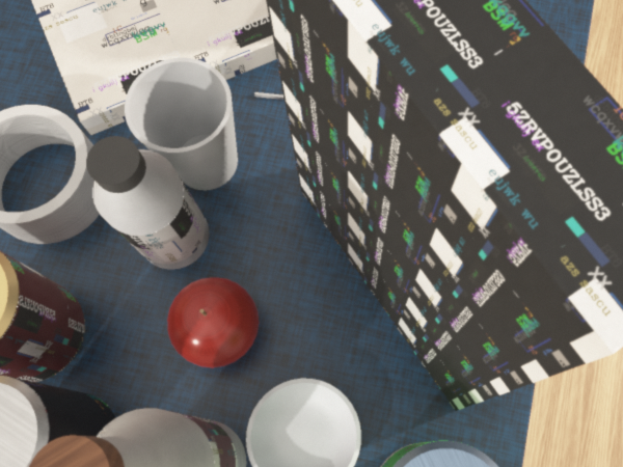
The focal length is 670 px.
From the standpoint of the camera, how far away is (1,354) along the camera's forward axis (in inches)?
15.87

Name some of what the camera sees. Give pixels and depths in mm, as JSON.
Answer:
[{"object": "cup", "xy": [186, 118], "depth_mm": 513}, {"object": "can", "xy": [2, 429], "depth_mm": 357}, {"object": "bowl", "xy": [303, 435], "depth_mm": 460}]

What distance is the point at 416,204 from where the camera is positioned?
0.27 meters

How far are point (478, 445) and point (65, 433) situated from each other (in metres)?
0.27

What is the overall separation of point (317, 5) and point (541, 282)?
127mm

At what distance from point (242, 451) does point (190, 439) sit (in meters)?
0.13

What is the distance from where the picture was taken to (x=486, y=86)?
0.696 feet

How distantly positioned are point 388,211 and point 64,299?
0.26m

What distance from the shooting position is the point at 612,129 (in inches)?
8.08

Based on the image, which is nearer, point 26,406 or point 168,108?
point 26,406

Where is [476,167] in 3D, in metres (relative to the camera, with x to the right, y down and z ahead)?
(0.051, -0.020, 0.203)

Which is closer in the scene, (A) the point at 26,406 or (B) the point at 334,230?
(A) the point at 26,406

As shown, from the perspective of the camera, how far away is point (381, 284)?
1.449 ft

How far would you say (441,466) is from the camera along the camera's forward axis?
35.0 cm

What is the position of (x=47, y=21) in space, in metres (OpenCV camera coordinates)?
(-0.212, -0.171, 0.552)

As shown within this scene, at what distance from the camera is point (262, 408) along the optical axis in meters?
0.46

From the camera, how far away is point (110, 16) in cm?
55.0
